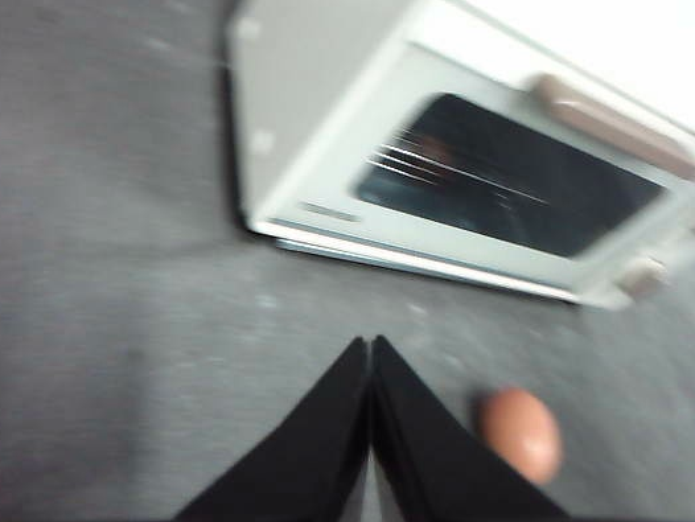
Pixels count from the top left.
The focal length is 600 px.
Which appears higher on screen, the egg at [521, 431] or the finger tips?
The finger tips
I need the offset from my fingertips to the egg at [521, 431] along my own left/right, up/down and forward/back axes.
Right 0.09 meters, then down 0.18 meters, then forward 0.19 meters
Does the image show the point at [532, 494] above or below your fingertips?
Below
